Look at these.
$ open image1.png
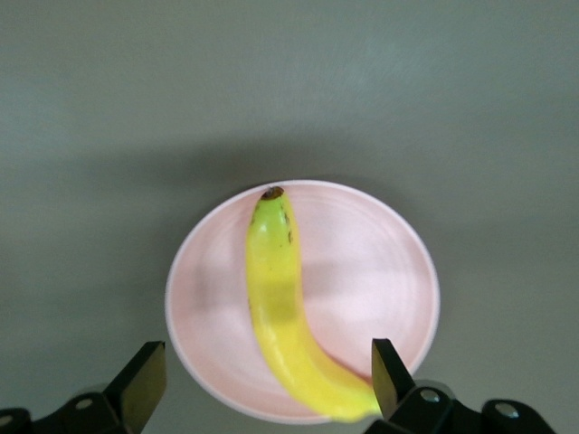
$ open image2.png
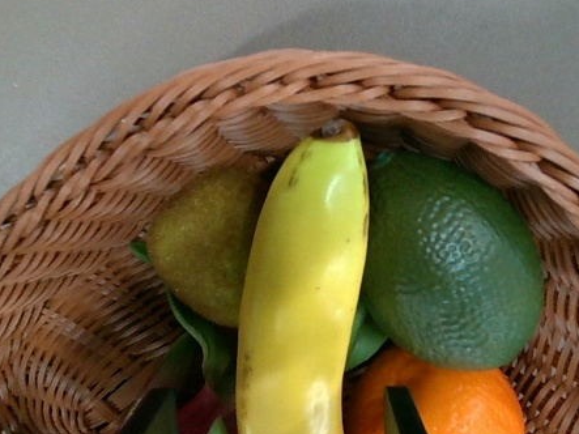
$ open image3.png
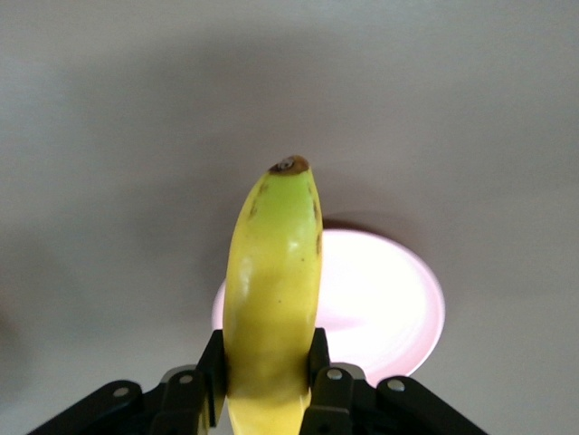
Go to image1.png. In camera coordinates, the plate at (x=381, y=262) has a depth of 0.26 m.
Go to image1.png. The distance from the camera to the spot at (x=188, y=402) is 0.30 m.
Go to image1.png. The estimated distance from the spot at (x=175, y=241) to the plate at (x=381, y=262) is 0.16 m.
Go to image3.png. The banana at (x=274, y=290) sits 0.12 m from the camera.
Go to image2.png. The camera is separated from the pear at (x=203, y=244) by 0.18 m.
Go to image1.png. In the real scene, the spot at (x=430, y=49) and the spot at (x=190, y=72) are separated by 0.16 m, point to point.
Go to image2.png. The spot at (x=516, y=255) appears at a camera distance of 0.16 m.
